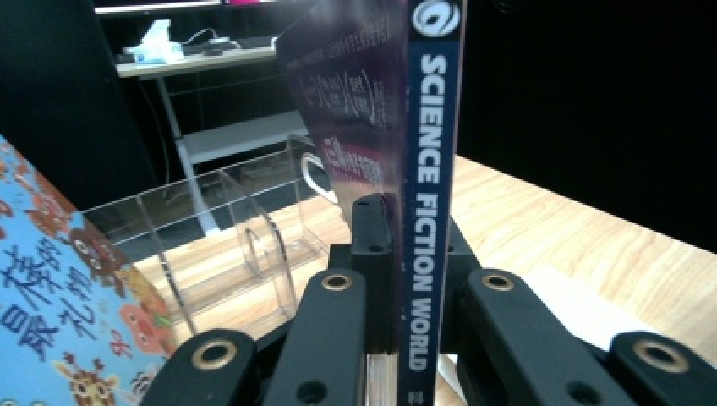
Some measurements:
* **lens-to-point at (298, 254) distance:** 0.44 metres
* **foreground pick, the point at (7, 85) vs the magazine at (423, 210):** The magazine at (423, 210)
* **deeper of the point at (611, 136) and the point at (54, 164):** The point at (54, 164)
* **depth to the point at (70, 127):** 1.41 metres
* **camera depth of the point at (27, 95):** 1.37 metres
